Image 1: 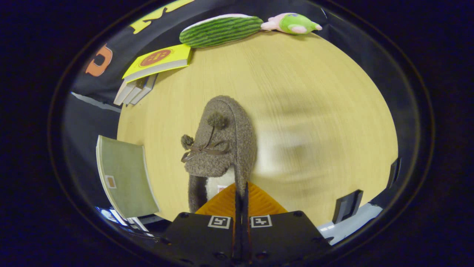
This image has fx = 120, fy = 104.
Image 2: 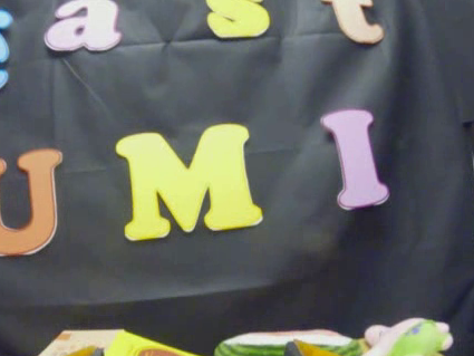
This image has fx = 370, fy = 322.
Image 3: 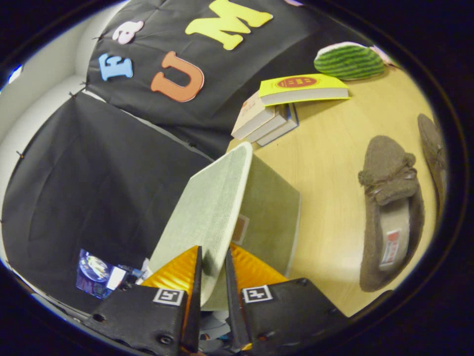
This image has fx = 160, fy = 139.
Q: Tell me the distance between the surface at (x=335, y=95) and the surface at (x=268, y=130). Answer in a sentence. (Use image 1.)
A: The straight-line distance between the surface at (x=335, y=95) and the surface at (x=268, y=130) is 153 millimeters.
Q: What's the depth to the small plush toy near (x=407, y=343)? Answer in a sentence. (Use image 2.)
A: The small plush toy near (x=407, y=343) sits 583 millimeters from the camera.
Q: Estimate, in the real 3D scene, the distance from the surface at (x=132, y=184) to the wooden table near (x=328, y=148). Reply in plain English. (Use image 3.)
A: Straight-line distance, the surface at (x=132, y=184) to the wooden table near (x=328, y=148): 1026 millimeters.
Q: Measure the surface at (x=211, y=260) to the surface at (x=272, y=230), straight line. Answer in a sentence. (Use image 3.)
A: distance from the surface at (x=211, y=260) to the surface at (x=272, y=230) is roughly 119 millimeters
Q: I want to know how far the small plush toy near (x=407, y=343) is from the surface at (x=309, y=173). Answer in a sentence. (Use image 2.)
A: The small plush toy near (x=407, y=343) and the surface at (x=309, y=173) are 542 millimeters apart.
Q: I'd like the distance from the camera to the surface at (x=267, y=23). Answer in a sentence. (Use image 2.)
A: The surface at (x=267, y=23) lies at roughly 1009 millimeters from the camera.
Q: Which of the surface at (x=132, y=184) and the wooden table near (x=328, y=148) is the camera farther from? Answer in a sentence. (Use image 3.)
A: Of the surface at (x=132, y=184) and the wooden table near (x=328, y=148), the more distant from the viewpoint is the surface at (x=132, y=184).
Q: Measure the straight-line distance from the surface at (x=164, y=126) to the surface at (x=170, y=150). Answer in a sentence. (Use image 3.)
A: The vector from the surface at (x=164, y=126) to the surface at (x=170, y=150) has a length of 213 millimeters.
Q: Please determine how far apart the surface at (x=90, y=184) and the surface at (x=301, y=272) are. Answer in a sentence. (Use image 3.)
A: The Euclidean distance from the surface at (x=90, y=184) to the surface at (x=301, y=272) measures 1160 millimeters.
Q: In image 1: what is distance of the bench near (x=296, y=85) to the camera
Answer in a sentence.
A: The camera is separated from the bench near (x=296, y=85) by 191 millimeters.
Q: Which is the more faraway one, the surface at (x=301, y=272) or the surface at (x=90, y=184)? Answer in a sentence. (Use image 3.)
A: Comparing the surface at (x=301, y=272) with the surface at (x=90, y=184), the object at greater depth is the surface at (x=90, y=184).
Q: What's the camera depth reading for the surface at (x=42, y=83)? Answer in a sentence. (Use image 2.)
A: The surface at (x=42, y=83) is at a depth of 925 millimeters.
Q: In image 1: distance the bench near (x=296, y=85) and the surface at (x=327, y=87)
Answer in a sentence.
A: The real-world distance between the bench near (x=296, y=85) and the surface at (x=327, y=87) is approximately 65 millimeters.
